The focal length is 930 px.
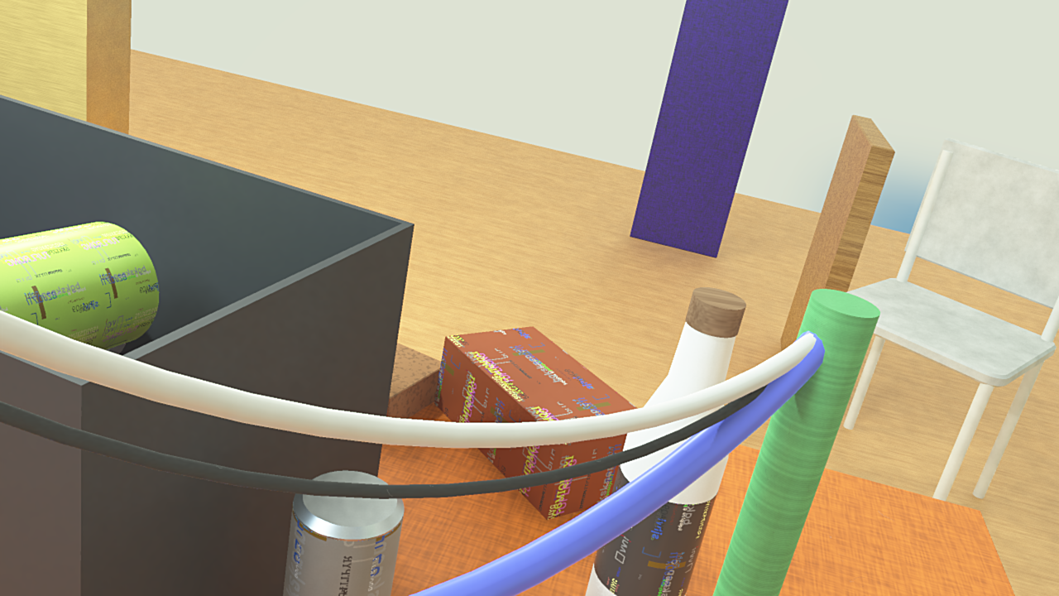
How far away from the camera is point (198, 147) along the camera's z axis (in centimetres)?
399.2

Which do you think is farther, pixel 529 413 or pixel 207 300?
pixel 529 413

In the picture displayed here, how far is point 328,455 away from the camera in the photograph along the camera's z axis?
0.55m

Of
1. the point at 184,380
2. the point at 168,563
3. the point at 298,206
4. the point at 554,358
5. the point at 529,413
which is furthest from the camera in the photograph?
the point at 554,358

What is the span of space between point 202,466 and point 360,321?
1.152 feet

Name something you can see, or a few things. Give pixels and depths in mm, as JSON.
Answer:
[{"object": "box", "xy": [531, 392], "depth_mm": 725}]

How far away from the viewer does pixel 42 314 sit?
1.630 feet

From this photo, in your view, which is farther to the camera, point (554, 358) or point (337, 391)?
point (554, 358)

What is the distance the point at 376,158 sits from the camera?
435.2cm

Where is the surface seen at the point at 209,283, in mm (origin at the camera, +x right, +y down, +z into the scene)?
(-217, -10, 634)

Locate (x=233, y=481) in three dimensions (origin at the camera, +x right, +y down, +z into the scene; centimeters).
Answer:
(-6.2, 3.8, 19.5)

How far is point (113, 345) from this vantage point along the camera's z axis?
0.57m

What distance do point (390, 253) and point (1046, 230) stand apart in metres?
2.16

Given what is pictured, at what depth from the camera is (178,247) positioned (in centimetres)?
63.5

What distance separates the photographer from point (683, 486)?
0.896 feet

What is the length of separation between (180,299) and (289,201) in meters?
0.12

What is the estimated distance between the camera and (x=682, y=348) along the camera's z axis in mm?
522

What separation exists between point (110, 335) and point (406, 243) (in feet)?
0.60
